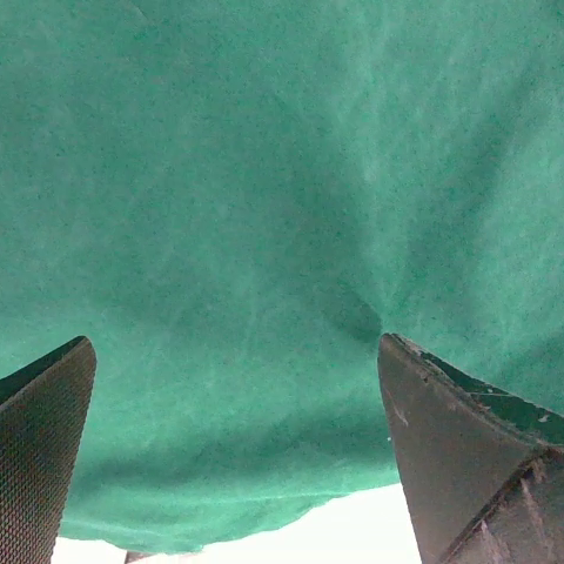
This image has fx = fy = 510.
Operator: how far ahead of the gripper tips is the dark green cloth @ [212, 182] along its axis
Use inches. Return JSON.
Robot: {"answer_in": 0.8}
